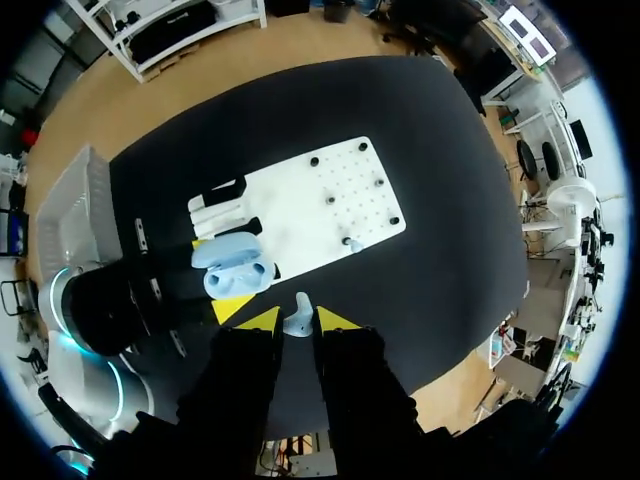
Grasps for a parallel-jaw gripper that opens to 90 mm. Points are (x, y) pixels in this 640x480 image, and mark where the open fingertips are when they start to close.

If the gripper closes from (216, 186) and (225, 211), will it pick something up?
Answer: Yes

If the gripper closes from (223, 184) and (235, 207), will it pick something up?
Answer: Yes

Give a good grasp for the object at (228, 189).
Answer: [[224, 182], [233, 208]]

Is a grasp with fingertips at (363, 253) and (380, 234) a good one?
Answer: No

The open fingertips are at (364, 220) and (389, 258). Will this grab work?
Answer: No

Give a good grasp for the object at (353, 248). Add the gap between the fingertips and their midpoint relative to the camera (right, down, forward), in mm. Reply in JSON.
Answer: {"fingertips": [[339, 251], [361, 237]], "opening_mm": 37, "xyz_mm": [60, 15, 284]}

